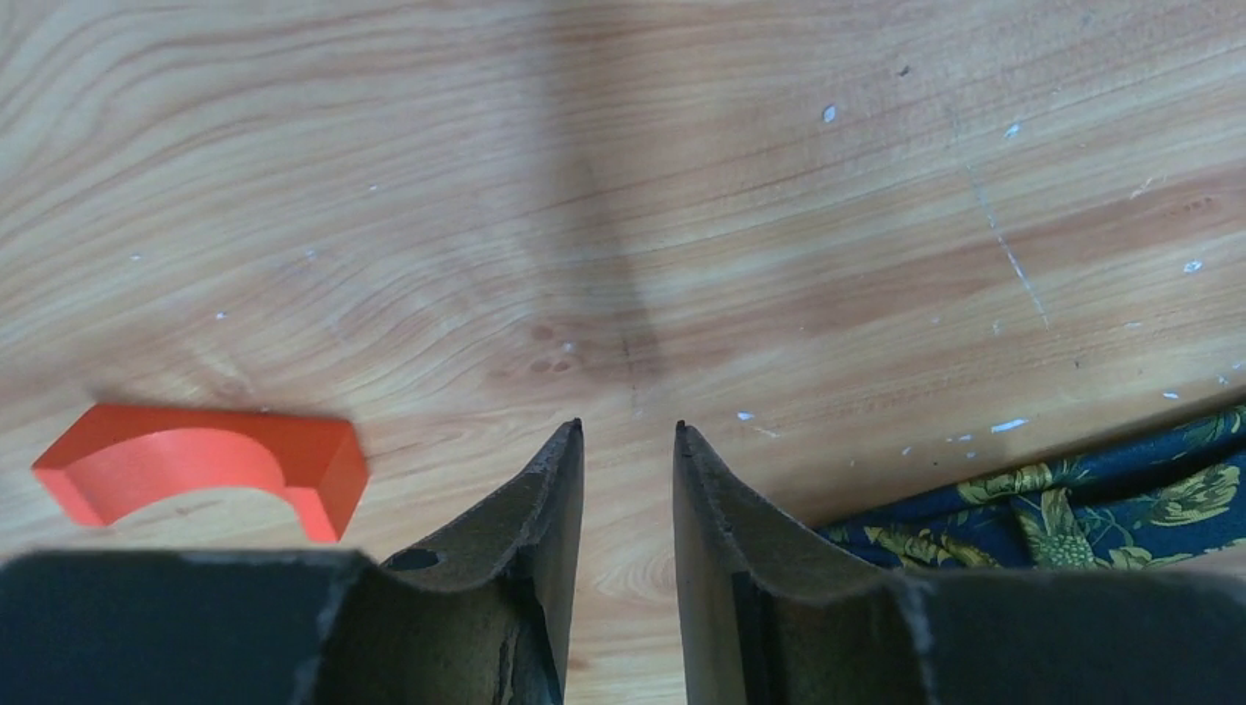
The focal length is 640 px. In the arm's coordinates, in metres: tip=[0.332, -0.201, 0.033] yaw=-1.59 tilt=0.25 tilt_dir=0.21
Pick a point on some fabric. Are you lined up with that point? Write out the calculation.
Fabric: pixel (1135, 505)
Where the gripper would land: (633, 380)
Gap right in the image: about 0.131 m
Gap up in the image: about -0.023 m
Image right, in the arm's axes = (cos(yaw), sin(yaw)) = (cos(-1.59), sin(-1.59)) = (-0.019, -1.000)
Image up, in the arm's axes = (-sin(yaw), cos(yaw)) = (1.000, -0.019)
Move = gap right * image right + gap up * image up = 0.131 * (-0.019, -1.000) + (-0.023) * (1.000, -0.019) = (-0.025, -0.131) m
Target = tip + move = (0.332, -0.201) + (-0.025, -0.131) = (0.307, -0.332) m
Distance to move = sqrt((-0.025)^2 + (-0.131)^2) = 0.133 m
Lined up (within 0.02 m)? 0.133 >= 0.02, so no
